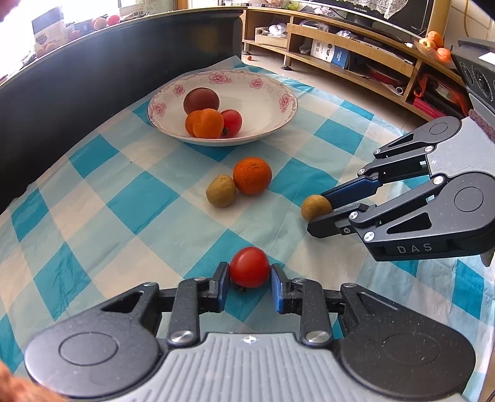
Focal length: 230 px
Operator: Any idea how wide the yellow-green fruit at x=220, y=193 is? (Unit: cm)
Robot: 2.7
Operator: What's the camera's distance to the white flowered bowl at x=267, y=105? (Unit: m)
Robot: 0.283
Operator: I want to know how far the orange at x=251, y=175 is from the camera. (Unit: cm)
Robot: 19.2
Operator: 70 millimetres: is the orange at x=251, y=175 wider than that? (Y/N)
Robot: N
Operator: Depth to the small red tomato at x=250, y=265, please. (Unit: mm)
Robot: 139
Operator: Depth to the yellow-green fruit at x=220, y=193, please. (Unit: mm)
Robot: 192
